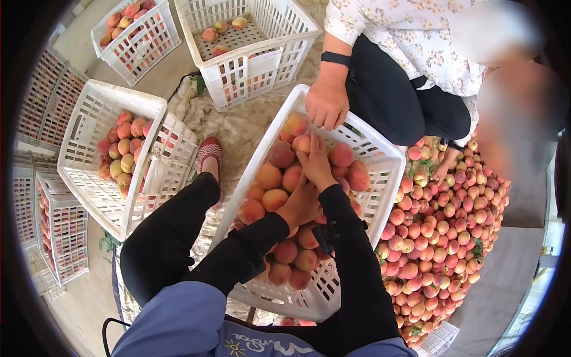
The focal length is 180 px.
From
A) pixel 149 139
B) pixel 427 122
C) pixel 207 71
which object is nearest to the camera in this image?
pixel 149 139

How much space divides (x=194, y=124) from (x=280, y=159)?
0.375 meters

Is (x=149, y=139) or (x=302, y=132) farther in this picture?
(x=302, y=132)

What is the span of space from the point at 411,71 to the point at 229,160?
657 millimetres

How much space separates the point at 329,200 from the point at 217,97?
0.474 meters

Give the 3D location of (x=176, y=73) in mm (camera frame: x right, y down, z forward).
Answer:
(-510, -461, 598)

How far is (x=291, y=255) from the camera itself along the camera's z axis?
0.468 m

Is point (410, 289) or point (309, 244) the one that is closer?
point (309, 244)

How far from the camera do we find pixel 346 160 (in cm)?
50.7

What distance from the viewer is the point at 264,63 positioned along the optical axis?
455 millimetres

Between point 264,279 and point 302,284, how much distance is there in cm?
11.4

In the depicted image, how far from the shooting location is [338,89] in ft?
1.154

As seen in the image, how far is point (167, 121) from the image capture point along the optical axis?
34.2cm

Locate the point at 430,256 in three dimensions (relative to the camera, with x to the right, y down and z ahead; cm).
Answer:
(66.8, 37.9, 61.8)

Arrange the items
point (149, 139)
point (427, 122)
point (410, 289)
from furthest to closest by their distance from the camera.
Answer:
point (410, 289) > point (427, 122) > point (149, 139)

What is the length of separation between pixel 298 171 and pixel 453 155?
66.6 centimetres

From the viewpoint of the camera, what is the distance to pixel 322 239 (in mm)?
387

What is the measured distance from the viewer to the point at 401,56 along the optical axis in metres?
0.327

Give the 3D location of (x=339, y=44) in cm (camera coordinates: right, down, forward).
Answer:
(10.2, -28.2, 30.3)

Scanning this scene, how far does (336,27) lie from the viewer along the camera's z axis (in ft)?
0.910

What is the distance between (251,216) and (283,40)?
0.451 metres

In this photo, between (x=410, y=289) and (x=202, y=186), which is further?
(x=410, y=289)

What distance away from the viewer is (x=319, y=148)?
0.457 m
